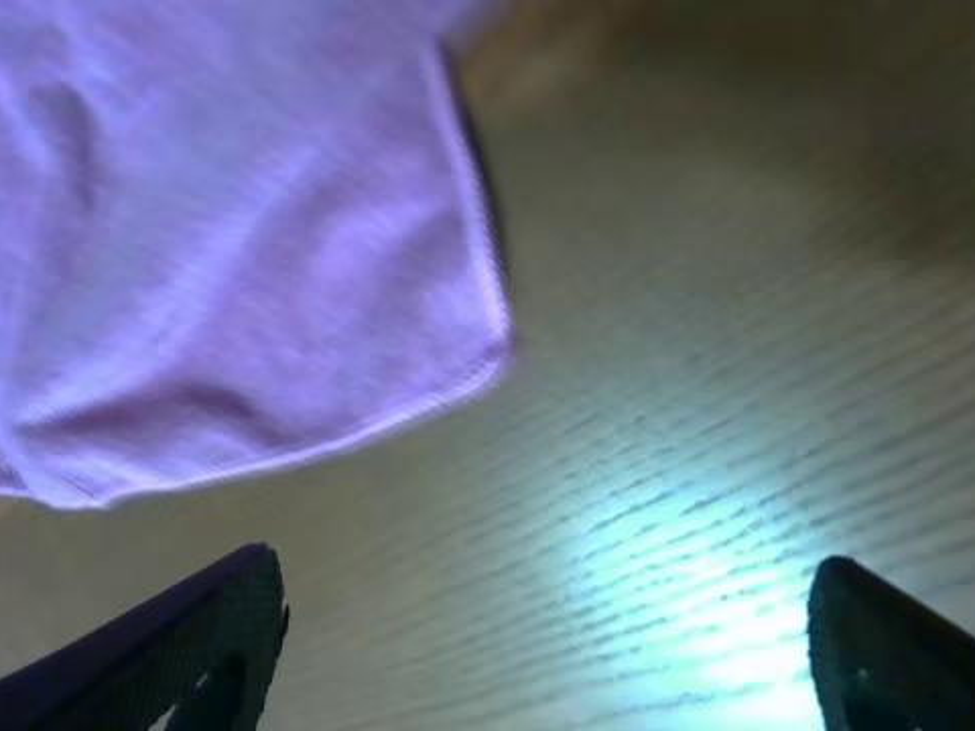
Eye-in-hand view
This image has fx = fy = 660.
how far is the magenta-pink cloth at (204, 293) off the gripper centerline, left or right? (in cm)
left by 9.6
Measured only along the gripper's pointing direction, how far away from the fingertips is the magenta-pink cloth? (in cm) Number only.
10.3
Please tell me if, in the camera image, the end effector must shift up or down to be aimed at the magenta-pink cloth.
up
